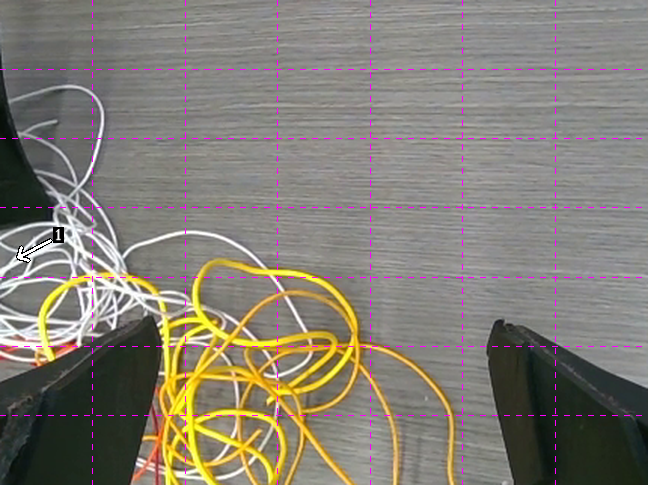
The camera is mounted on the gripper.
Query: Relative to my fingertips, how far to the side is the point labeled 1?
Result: Left 18.5 centimeters
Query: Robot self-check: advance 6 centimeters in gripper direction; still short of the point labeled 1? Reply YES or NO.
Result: YES
